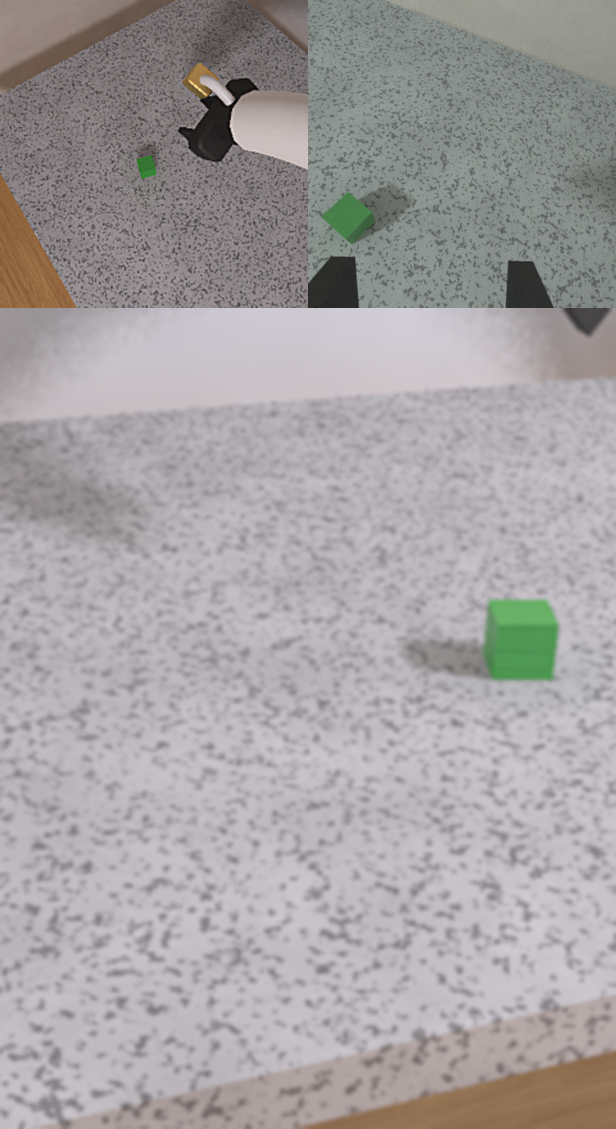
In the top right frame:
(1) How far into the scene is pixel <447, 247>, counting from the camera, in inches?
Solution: 9.9in
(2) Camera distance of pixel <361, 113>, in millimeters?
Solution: 304mm
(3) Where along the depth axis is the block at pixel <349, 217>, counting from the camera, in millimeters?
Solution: 219mm
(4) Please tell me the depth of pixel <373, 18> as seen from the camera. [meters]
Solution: 0.387m
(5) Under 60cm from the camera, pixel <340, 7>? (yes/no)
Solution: Yes
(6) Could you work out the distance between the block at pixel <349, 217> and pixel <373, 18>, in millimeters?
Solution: 318mm
